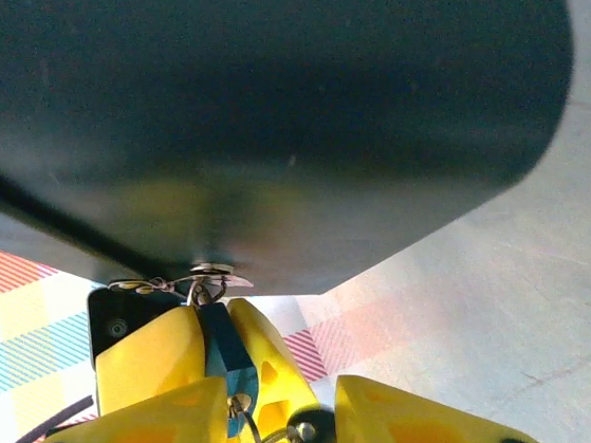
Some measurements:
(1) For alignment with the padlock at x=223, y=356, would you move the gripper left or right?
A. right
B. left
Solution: B
